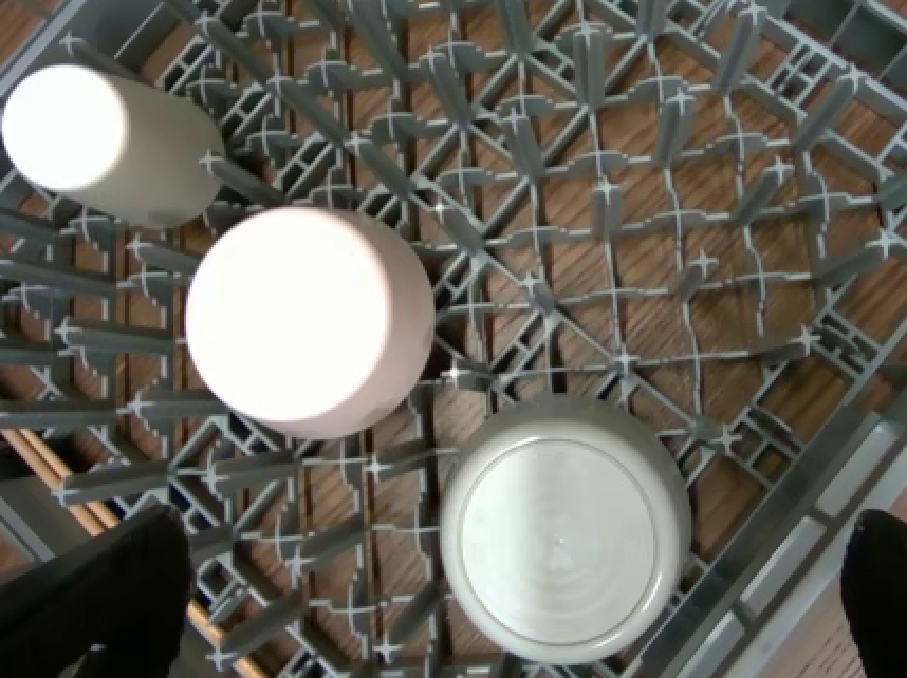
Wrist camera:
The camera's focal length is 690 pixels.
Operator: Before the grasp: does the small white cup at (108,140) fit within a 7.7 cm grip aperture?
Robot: Yep
